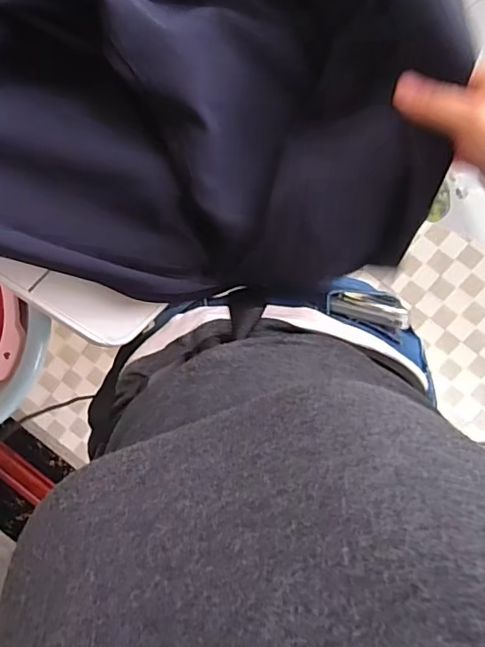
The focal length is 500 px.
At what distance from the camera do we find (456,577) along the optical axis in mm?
194

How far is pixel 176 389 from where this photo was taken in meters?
0.371

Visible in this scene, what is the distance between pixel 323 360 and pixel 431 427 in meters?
0.125

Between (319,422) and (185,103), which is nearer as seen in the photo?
(319,422)

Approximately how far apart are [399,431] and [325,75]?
26.9cm

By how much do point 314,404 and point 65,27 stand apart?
309 millimetres

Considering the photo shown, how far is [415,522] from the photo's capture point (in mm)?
209

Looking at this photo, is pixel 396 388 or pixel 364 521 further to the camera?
pixel 396 388

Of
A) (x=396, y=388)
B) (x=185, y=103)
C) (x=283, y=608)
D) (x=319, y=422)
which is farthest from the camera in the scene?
(x=396, y=388)

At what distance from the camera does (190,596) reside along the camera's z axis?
20.5cm

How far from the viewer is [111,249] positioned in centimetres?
40.0

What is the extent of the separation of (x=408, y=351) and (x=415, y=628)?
30.9 cm

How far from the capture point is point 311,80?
1.247 ft

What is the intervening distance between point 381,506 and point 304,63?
1.018 ft

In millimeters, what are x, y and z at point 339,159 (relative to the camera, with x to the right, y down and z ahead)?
(65, -124, 375)

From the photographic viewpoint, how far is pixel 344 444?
0.235 m

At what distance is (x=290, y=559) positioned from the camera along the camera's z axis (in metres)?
0.206

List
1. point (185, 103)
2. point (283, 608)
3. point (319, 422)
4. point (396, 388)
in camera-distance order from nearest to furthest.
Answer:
1. point (283, 608)
2. point (319, 422)
3. point (185, 103)
4. point (396, 388)

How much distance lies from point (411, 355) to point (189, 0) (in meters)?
0.341

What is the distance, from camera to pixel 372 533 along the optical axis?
206mm

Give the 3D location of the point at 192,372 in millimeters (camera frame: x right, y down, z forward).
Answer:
(-42, 31, 375)

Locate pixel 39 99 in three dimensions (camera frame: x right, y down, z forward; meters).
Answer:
(-0.158, -0.176, 0.346)
